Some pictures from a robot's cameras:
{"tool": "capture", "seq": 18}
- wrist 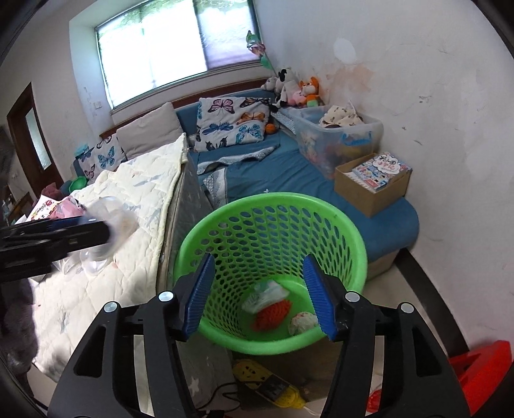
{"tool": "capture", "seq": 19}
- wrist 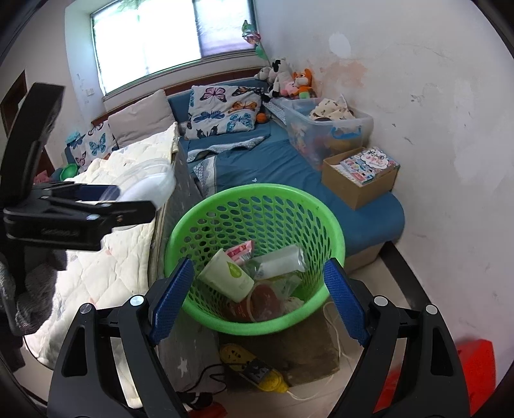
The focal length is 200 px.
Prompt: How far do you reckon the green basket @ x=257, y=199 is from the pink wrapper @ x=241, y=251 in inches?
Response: 4.9

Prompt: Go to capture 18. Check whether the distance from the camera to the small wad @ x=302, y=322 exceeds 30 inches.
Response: No

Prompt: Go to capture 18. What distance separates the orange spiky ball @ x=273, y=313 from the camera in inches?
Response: 14.9

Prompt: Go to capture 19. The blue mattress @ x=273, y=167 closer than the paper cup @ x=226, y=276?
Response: No

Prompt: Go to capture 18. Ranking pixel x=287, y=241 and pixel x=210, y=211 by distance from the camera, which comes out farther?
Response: pixel x=210, y=211

